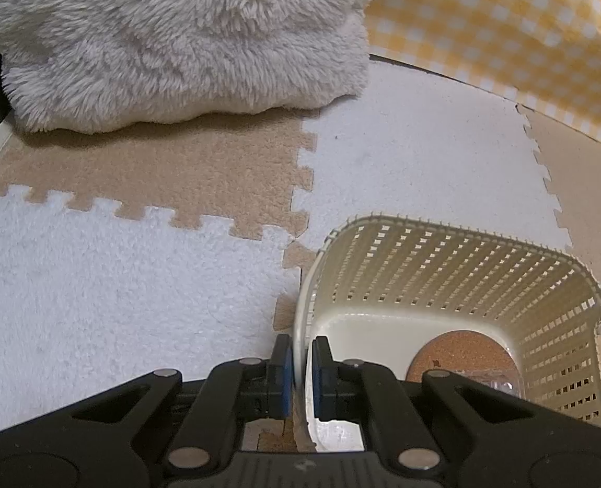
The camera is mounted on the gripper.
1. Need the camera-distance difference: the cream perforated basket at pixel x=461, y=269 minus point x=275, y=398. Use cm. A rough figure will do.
14
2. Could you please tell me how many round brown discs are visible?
One disc.
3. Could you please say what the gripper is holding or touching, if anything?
The gripper's fingers are on either side of the cream basket's rim, though it isn't clear whether they're gripping it.
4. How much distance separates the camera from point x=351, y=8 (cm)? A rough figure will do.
32
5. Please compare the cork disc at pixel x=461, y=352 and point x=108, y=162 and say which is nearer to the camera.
cork disc at pixel x=461, y=352
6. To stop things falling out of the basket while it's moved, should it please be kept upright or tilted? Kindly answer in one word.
Upright
